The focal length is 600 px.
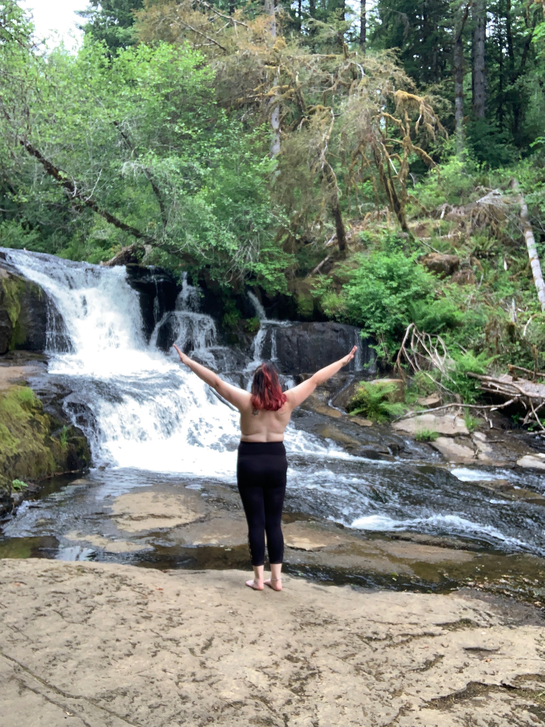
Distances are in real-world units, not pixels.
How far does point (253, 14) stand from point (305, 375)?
1821 centimetres

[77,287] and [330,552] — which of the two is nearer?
[330,552]

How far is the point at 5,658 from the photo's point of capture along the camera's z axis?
2.90 meters

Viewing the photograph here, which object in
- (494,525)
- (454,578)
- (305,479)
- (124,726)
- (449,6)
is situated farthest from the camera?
(449,6)

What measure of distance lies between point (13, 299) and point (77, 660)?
1263 cm

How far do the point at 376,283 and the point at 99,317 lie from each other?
7.48 meters

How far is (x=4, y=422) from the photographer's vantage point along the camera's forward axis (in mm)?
8922

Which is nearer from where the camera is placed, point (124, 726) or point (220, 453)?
point (124, 726)

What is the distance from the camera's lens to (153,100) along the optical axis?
16031mm

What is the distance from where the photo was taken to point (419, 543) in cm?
668

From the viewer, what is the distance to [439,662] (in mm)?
3285

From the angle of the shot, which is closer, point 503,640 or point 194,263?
point 503,640

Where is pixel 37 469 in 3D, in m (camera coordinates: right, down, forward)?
(-3.42, 1.54, 8.77)

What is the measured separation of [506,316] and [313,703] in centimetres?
1346

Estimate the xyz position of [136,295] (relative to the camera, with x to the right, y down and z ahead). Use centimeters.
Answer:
(-390, -196, 1733)

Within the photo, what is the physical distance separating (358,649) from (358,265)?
15782mm

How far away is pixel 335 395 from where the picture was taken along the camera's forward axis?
14820 mm

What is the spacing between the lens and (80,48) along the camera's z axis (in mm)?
17344

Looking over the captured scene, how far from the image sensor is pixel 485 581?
542 cm

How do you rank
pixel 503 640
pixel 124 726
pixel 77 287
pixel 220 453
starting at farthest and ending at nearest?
pixel 77 287, pixel 220 453, pixel 503 640, pixel 124 726

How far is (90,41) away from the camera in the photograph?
1958 centimetres

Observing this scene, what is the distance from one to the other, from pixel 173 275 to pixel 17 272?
188 inches

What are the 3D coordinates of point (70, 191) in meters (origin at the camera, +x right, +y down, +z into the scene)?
(-5.58, -4.75, 16.66)
